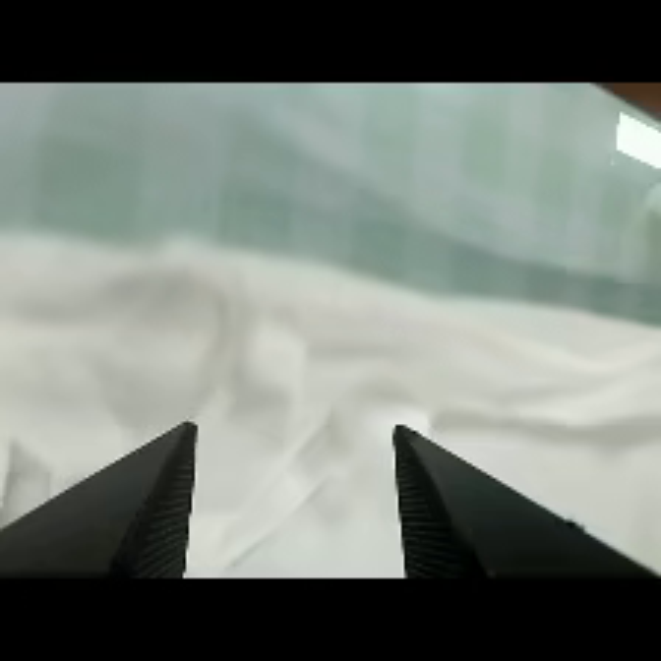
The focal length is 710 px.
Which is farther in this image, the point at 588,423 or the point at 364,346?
the point at 588,423

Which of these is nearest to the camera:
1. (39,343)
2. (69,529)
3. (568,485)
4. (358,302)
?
(69,529)

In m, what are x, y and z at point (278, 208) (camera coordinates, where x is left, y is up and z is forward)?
(0.013, 0.062, 0.329)

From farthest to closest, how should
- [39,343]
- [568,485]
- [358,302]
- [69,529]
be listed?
[568,485], [358,302], [39,343], [69,529]

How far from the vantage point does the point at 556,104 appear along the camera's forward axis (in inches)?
18.16

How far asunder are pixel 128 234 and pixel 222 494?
121mm

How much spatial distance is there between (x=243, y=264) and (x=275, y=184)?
0.136 ft

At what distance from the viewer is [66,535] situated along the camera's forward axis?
77 mm

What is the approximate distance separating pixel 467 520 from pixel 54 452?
218 millimetres

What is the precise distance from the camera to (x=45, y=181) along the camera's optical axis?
0.262 m

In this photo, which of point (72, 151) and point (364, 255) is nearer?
point (72, 151)

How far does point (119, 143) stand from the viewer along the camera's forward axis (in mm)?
280

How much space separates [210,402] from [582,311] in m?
0.303

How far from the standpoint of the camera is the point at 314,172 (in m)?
0.341

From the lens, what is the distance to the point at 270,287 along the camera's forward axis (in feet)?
1.077

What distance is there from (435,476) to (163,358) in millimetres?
213

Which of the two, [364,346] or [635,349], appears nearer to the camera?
[364,346]

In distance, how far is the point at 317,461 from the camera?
1.156 feet

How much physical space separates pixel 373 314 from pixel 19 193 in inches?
7.23

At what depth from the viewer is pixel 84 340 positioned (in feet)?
0.898

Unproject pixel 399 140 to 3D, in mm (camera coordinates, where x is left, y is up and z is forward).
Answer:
(-49, 107, 375)

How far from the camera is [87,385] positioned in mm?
276

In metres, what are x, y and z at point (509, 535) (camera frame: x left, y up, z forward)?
(-0.023, -0.022, 0.081)
